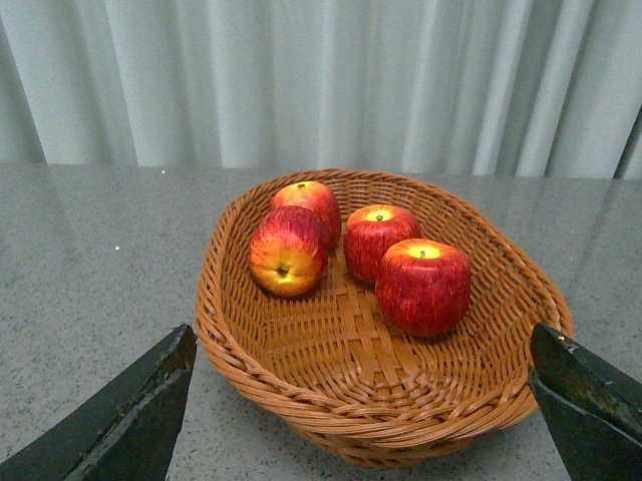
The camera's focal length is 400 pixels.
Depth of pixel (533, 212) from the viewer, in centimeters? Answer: 54.2 cm, roughly.
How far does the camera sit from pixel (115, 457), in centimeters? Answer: Maybe 6.7 cm.
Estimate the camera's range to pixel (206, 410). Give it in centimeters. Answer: 25.6 cm, roughly.
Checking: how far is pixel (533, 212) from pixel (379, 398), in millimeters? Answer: Estimated: 406 mm.
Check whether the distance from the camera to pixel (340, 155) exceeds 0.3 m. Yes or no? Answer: Yes.
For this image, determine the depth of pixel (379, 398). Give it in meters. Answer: It's 0.256 m away.
